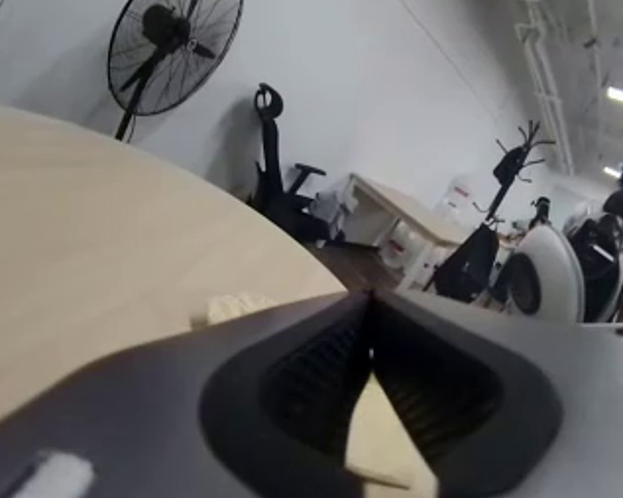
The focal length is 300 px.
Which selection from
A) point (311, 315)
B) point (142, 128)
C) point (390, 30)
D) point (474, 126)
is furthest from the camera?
point (474, 126)

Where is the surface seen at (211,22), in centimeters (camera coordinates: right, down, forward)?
(-52.4, -101.4, 110.7)

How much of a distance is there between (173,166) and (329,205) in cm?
94.4

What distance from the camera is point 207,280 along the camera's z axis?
479 millimetres

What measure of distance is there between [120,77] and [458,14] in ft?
8.986

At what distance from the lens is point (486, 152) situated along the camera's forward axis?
3.531 metres

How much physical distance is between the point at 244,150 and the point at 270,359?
1.967 metres

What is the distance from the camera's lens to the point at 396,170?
2.734 metres

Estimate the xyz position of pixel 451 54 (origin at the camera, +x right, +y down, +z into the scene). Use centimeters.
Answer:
(130.5, -177.6, 215.0)

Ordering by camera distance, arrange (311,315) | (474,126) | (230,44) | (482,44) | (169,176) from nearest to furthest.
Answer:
(311,315) → (169,176) → (230,44) → (482,44) → (474,126)

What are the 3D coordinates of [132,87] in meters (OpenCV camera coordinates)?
(-0.794, -0.621, 1.062)

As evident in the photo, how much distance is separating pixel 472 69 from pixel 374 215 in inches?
75.56

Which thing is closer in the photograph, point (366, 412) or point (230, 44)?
point (366, 412)

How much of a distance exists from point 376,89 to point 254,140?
1.053 meters

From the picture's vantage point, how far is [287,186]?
221.4 centimetres

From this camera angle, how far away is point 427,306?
98 mm

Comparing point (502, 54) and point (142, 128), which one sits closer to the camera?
point (142, 128)

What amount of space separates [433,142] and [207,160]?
2.254 meters

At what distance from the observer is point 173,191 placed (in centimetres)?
64.0

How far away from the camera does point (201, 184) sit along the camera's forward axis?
75.0cm

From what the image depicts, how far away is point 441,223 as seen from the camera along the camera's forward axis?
2378 millimetres

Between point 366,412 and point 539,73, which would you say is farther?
point 539,73

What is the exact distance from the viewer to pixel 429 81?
224.7 centimetres
